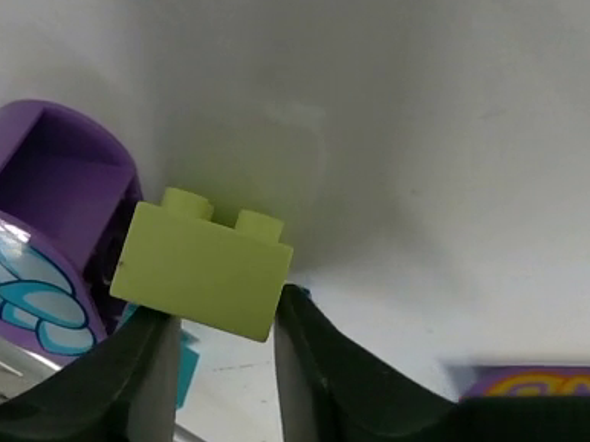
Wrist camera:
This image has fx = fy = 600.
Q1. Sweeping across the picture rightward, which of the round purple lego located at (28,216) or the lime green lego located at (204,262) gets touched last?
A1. the lime green lego

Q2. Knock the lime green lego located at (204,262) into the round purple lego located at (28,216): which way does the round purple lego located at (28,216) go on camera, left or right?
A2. left

